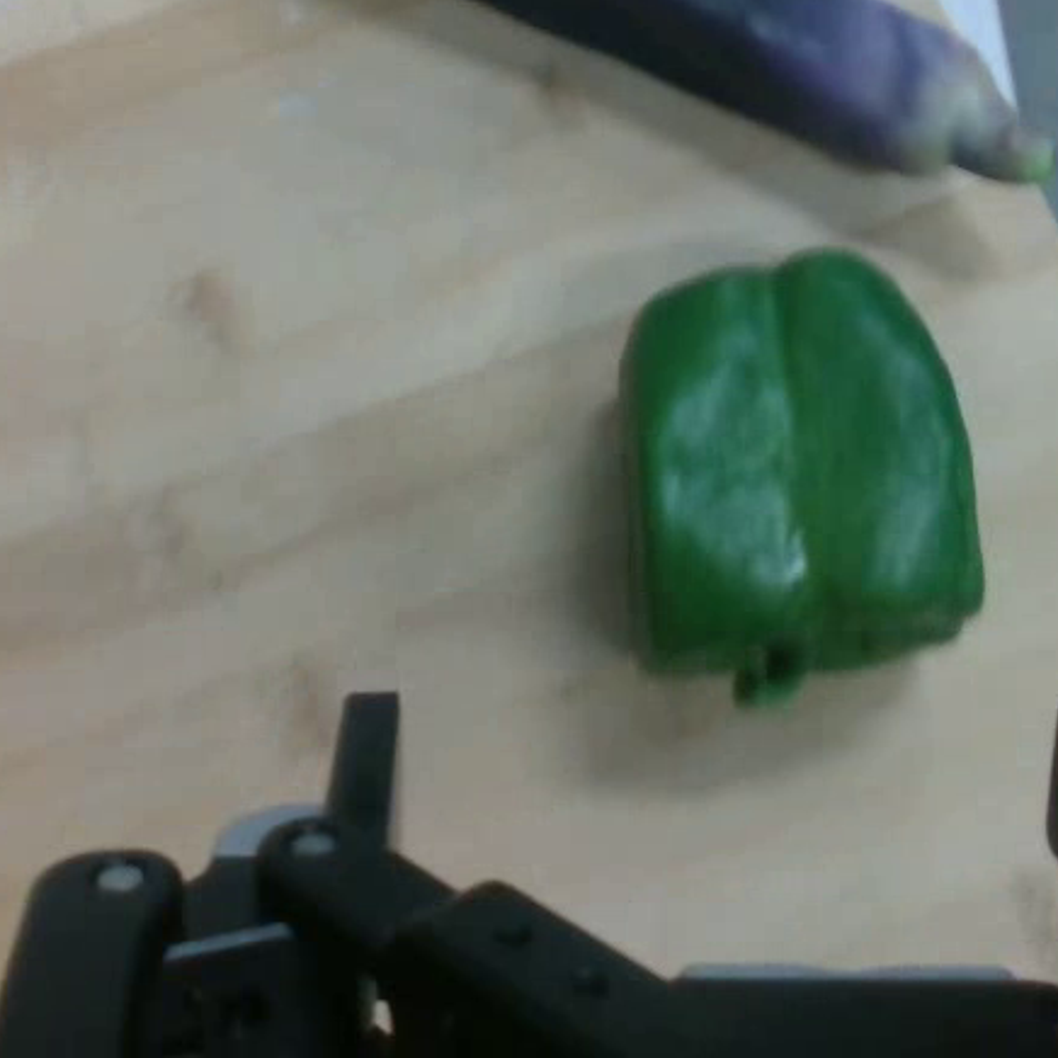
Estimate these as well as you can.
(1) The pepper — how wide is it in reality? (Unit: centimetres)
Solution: around 6.2cm
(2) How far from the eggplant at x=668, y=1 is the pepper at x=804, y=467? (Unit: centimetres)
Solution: around 12.1cm
